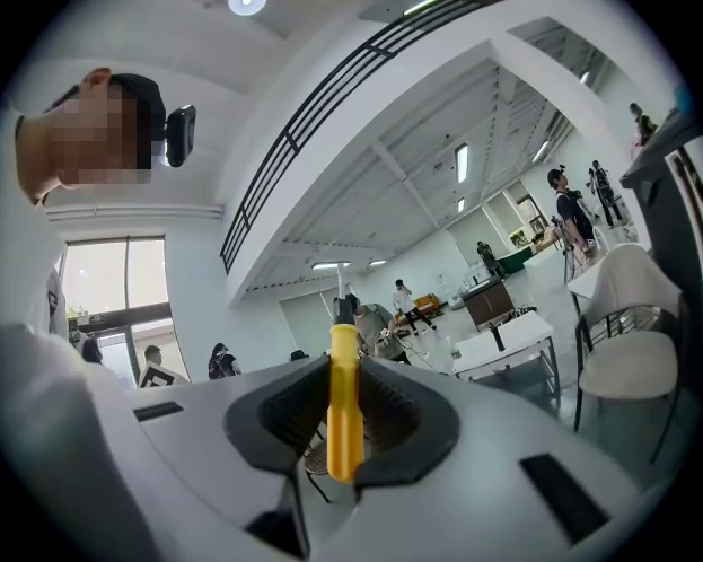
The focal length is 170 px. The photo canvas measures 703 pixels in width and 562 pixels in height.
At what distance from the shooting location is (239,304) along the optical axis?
3.389 metres

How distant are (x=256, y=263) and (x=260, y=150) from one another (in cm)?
208.9

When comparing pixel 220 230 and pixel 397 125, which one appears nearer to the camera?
pixel 397 125

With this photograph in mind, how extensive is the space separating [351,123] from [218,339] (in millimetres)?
3986

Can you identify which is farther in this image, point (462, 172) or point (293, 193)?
point (462, 172)

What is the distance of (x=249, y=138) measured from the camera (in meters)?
2.178

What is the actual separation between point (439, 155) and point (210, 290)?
4863 millimetres

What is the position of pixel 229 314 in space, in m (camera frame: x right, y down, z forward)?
(-2.586, 0.728, 3.135)

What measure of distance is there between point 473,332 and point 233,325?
4858 millimetres

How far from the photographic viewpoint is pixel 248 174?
2578 millimetres

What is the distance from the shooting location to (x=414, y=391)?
0.064m

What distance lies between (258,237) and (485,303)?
382.6 centimetres

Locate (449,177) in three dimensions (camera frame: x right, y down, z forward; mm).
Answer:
(1960, -2032, 2786)

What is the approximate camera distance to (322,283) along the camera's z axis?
559.3cm

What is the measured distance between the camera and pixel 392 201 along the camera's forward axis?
2.839m

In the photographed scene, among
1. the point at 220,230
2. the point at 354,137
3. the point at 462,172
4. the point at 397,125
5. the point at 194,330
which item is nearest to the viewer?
the point at 354,137

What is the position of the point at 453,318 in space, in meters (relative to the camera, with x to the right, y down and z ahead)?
(2.732, 1.032, 4.165)

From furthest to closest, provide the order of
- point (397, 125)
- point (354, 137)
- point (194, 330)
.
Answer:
point (194, 330), point (397, 125), point (354, 137)

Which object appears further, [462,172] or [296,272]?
[296,272]

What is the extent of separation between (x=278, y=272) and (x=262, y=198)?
1738 mm

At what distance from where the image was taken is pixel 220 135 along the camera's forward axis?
190.2 cm

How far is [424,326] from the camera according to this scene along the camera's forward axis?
4.804 m

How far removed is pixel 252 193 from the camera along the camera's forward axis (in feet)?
7.880
